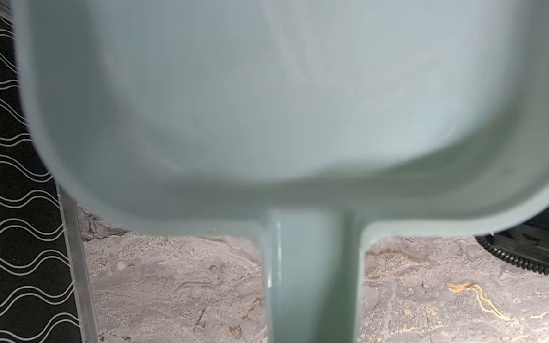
* **point 46,246 depth value:** 46.5 centimeters
* **camera depth of point 133,324:** 39.3 centimeters
* **closer: point 166,129 or point 35,282:** point 166,129
* **point 298,256 ↔ point 15,232 distance:** 49.4 centimeters
* **nearest pick (point 298,256, point 15,232):** point 298,256
